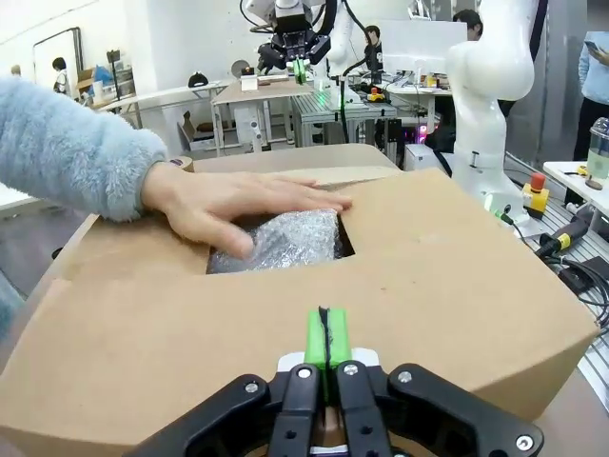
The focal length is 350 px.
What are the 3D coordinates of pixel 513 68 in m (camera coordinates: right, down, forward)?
(0.359, -0.280, 0.464)

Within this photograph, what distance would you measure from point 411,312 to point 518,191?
674mm

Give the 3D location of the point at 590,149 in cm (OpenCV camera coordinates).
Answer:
(77.8, -22.3, 67.9)

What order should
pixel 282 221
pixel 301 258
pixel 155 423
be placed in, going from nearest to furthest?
pixel 155 423 < pixel 301 258 < pixel 282 221

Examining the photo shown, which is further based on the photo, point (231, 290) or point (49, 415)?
point (231, 290)

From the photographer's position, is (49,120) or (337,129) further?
(337,129)

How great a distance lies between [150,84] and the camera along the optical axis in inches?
132.30

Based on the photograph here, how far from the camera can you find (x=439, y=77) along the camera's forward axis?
2.01m

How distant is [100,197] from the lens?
0.889 ft

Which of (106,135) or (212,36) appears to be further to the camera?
(212,36)

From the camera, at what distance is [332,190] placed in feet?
1.11

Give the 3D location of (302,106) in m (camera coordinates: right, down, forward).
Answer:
(-0.005, -0.867, 2.268)

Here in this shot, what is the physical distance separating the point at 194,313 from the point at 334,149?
0.63 meters

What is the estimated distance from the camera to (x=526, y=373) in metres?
0.13

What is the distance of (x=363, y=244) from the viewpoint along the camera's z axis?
24.8 centimetres

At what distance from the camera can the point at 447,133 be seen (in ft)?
6.69

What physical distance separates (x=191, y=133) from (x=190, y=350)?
467.0cm

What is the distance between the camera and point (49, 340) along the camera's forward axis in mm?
164

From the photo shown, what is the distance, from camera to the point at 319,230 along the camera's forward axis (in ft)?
0.86

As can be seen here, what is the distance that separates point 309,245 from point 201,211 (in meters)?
0.09

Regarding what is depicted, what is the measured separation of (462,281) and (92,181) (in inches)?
11.72

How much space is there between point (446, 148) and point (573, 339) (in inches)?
84.25

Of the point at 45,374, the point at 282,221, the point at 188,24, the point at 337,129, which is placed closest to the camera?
the point at 45,374
